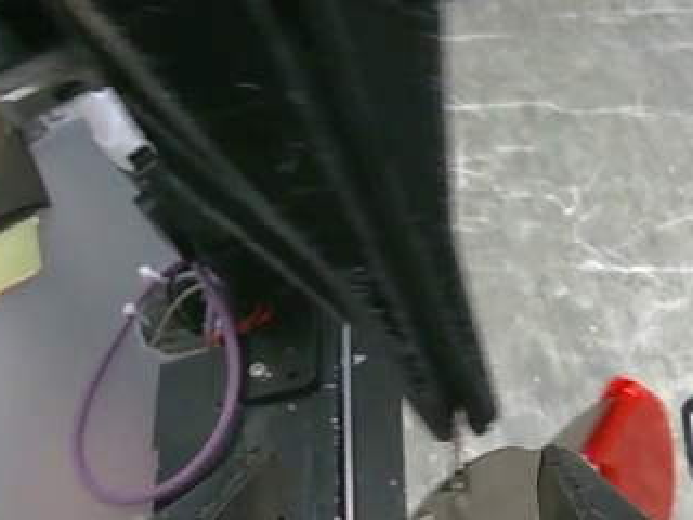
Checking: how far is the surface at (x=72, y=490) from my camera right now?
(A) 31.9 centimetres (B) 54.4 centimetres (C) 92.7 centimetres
(B) 54.4 centimetres
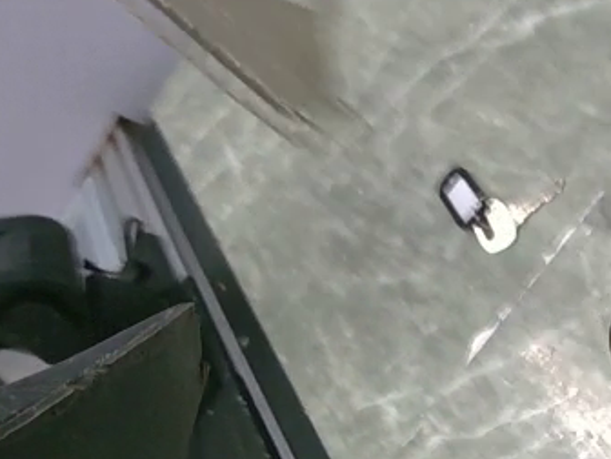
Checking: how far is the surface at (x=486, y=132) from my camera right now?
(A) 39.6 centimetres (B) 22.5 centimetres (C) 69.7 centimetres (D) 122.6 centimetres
(A) 39.6 centimetres
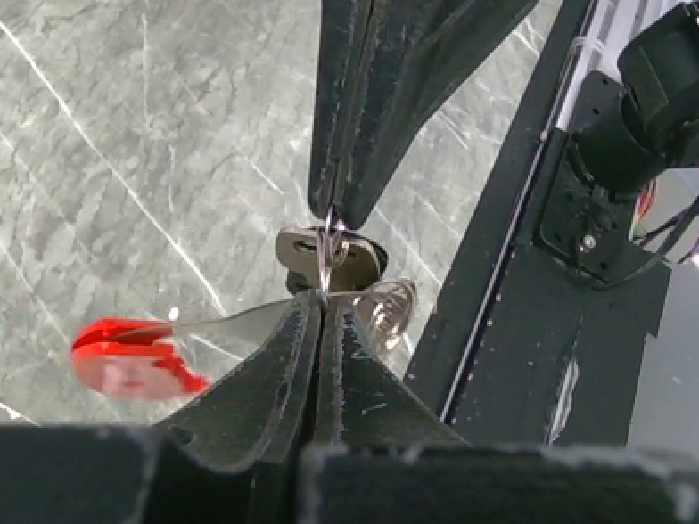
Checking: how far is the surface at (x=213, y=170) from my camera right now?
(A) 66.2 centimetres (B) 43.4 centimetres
(B) 43.4 centimetres
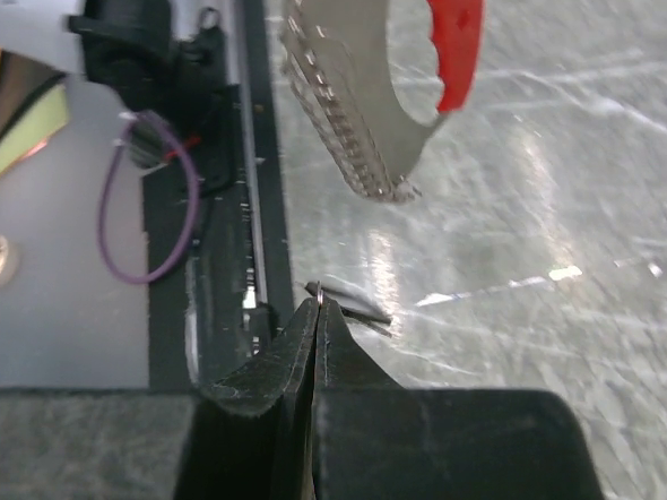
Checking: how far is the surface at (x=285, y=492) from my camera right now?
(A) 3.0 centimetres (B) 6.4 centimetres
(B) 6.4 centimetres
